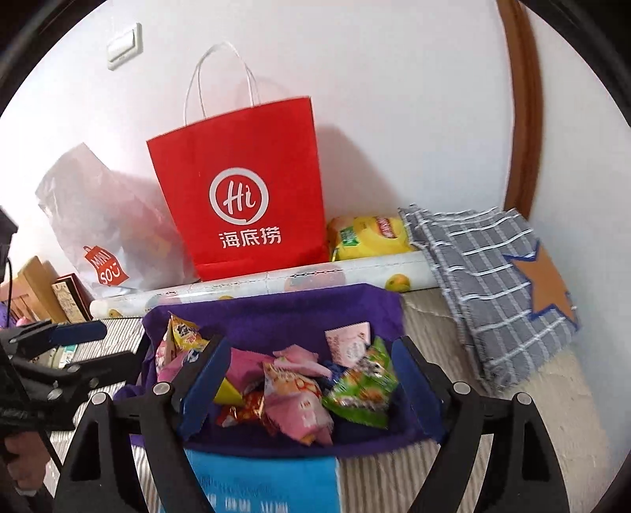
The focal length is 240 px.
Estimate the distance that separates the point at column 333, row 302 and the point at column 116, row 340. (in m)
Answer:
distance from the point at column 333, row 302 to the point at column 116, row 340 is roughly 0.392m
Would the point at column 254, row 354 be farther from the viewpoint than the point at column 116, row 340? Return a boolean.
Answer:
false
So how far away from us is the point at column 153, row 336 in this picture, in m?
Answer:
Measured from the camera, the point at column 153, row 336 is 0.291m away.
